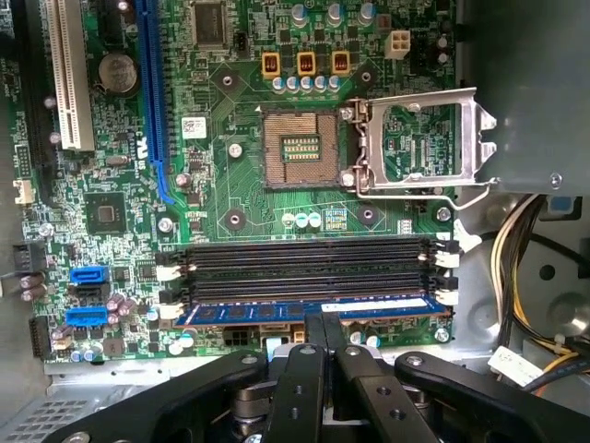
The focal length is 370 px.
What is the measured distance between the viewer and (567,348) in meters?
0.20

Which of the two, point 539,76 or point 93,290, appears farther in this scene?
point 93,290

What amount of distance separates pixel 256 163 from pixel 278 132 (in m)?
0.02

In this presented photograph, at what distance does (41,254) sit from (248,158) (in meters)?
0.13

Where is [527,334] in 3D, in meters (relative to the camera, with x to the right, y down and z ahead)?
(0.135, 0.063, 0.210)

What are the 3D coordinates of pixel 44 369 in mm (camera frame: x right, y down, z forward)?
(-152, 87, 217)

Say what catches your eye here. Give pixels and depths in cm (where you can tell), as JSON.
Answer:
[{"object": "green motherboard", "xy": [231, 166], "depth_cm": 20.2}, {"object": "ram", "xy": [304, 309]}, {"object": "CPU socket", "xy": [300, 149], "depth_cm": 20.1}]

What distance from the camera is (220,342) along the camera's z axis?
0.21 metres

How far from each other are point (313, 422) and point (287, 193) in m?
0.14

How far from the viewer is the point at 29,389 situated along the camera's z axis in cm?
20.5

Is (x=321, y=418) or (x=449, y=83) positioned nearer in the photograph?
(x=321, y=418)

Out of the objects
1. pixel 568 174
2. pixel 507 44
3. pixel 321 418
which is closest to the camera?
pixel 321 418

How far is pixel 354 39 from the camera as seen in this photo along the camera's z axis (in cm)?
19.4

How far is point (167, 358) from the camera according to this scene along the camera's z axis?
8.83 inches

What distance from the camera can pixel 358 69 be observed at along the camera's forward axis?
19.7 cm

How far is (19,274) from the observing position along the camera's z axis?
7.80 inches

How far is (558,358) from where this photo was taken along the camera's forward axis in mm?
191

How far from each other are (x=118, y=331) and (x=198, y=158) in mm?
112
